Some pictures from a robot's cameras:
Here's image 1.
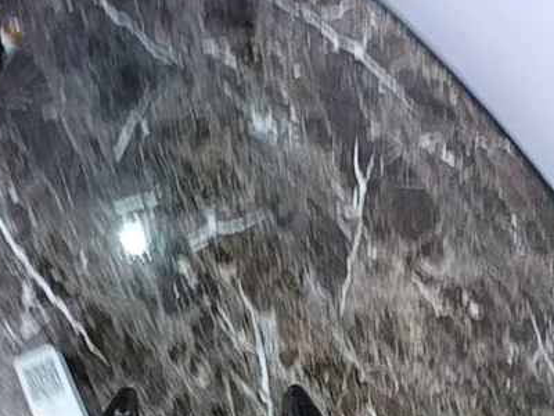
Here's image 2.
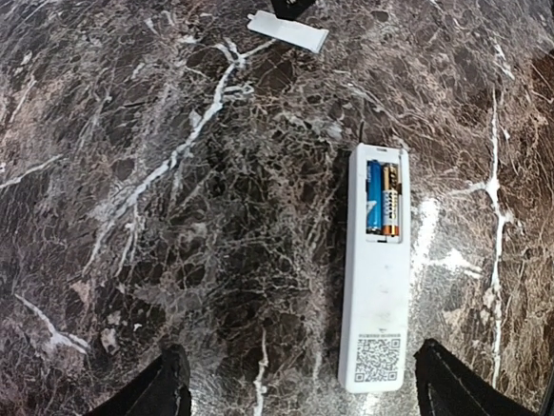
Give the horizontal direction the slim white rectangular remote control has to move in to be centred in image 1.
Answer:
right
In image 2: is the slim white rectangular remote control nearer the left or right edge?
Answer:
right
